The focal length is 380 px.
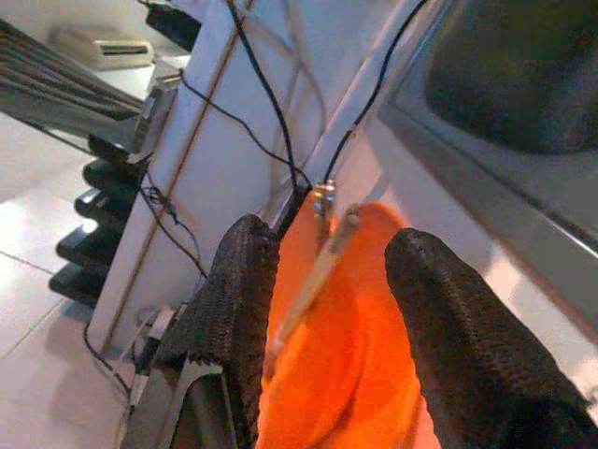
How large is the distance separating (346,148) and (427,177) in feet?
0.854

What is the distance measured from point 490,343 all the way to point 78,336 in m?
0.849

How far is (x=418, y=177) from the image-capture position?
28.2 cm

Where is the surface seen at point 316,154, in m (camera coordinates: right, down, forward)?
(0.020, -0.104, 0.538)

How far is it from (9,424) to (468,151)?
74.0 cm

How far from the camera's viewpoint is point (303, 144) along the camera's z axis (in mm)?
534

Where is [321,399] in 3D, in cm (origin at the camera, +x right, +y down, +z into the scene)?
(1.0, 9.1, 20.0)

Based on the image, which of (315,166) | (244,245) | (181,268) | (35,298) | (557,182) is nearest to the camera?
(244,245)

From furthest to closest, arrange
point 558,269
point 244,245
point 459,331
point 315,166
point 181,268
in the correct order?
point 181,268, point 315,166, point 558,269, point 244,245, point 459,331

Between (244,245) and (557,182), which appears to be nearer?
(244,245)

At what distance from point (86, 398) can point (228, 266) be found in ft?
2.443

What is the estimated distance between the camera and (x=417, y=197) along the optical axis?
0.880ft

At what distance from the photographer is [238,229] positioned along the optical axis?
93 millimetres

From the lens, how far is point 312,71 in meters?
0.488

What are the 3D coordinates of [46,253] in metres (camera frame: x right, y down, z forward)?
(-0.590, 0.060, 0.859)

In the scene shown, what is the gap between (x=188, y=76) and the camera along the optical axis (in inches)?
19.14

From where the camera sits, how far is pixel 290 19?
0.457 m

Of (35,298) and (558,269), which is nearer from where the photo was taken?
(558,269)

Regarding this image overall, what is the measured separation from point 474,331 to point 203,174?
525mm

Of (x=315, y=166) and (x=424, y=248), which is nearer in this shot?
(x=424, y=248)

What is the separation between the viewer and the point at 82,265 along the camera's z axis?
26.80 inches

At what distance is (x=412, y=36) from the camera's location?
0.459 m

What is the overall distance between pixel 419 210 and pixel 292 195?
11.64 inches
